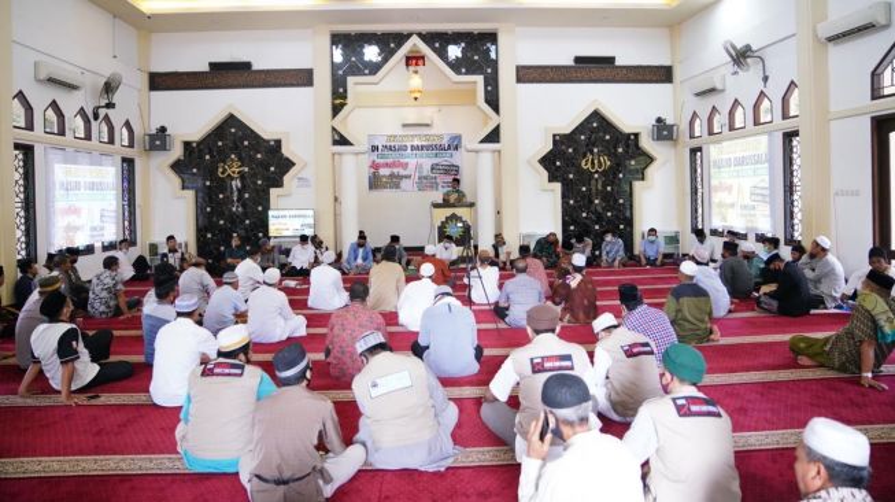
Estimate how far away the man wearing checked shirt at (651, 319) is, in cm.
310.9
